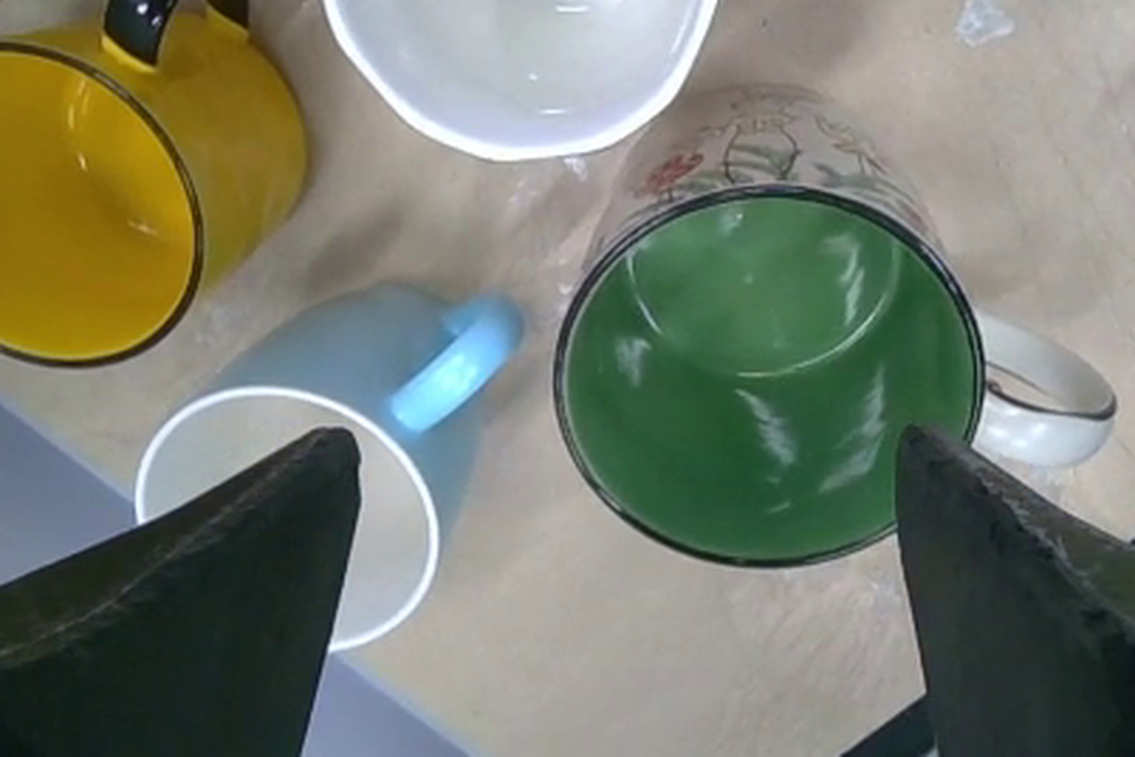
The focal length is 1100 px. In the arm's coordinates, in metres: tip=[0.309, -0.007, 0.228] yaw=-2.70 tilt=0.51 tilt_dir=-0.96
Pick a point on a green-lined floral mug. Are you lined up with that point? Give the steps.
Green-lined floral mug: at (758, 374)
Spot straight below the gripper: (689, 226)
Offset right in the picture ≈ 0.016 m
Offset up in the picture ≈ -0.082 m
Picture right, in the arm's axes = (cos(yaw), sin(yaw)) = (cos(-2.70), sin(-2.70)) = (-0.904, -0.427)
Picture up, in the arm's axes = (-sin(yaw), cos(yaw)) = (0.427, -0.904)
Move = offset right × picture right + offset up × picture up = 0.016 × (-0.904, -0.427) + (-0.082) × (0.427, -0.904) = (-0.049, 0.067) m
Target = tip + move = (0.309, -0.007) + (-0.049, 0.067) = (0.260, 0.060) m
Length of the move = √((-0.049)² + 0.067²) = 0.083 m
Lined up (within 0.02 m)? 0.083 ≥ 0.02, so no
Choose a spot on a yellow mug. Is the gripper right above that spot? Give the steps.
Yellow mug: at (66, 190)
Spot straight below the gripper: (689, 226)
Offset right in the picture ≈ -0.207 m
Offset up in the picture ≈ -0.018 m, after correcting for the viewing angle (in raw pixels, the point is above the landing spot)
Picture right, in the arm's axes = (cos(yaw), sin(yaw)) = (cos(-2.70), sin(-2.70)) = (-0.904, -0.427)
Picture up, in the arm's axes = (-sin(yaw), cos(yaw)) = (0.427, -0.904)
Move = offset right × picture right + offset up × picture up = -0.207 × (-0.904, -0.427) + (-0.018) × (0.427, -0.904) = (0.179, 0.105) m
Target = tip + move = (0.309, -0.007) + (0.179, 0.105) = (0.488, 0.098) m
Length of the move = √(0.179² + 0.105²) = 0.208 m
Lined up (within 0.02 m)? 0.208 ≥ 0.02, so no
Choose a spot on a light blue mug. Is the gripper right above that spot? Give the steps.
Light blue mug: at (396, 538)
Spot straight below the gripper: (689, 226)
Offset right in the picture ≈ -0.085 m
Offset up in the picture ≈ -0.103 m
Picture right, in the arm's axes = (cos(yaw), sin(yaw)) = (cos(-2.70), sin(-2.70)) = (-0.904, -0.427)
Picture up, in the arm's axes = (-sin(yaw), cos(yaw)) = (0.427, -0.904)
Move = offset right × picture right + offset up × picture up = -0.085 × (-0.904, -0.427) + (-0.103) × (0.427, -0.904) = (0.033, 0.129) m
Target = tip + move = (0.309, -0.007) + (0.033, 0.129) = (0.342, 0.122) m
Length of the move = √(0.033² + 0.129²) = 0.133 m
Lined up (within 0.02 m)? 0.133 ≥ 0.02, so no
